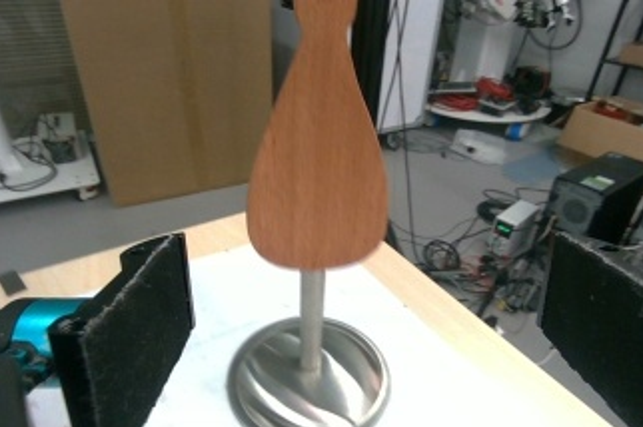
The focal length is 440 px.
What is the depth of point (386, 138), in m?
2.536
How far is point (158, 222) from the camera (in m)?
1.764
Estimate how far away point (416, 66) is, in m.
2.324
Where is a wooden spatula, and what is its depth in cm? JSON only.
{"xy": [318, 184], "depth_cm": 21.8}
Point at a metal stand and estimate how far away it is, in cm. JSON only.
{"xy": [308, 378], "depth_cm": 38.7}
